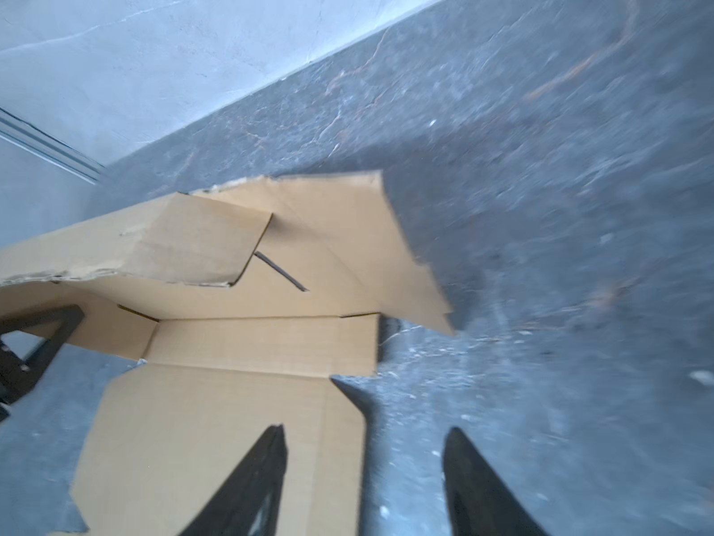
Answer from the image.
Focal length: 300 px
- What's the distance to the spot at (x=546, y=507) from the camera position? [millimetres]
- Around 168mm.
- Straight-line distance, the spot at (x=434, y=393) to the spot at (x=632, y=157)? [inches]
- 8.2in
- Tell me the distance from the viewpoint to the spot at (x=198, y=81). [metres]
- About 0.501m.
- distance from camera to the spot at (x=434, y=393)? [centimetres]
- I'd say 21.5cm.
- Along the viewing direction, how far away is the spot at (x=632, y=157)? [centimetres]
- Around 20.3cm.
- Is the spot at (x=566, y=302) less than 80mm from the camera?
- No
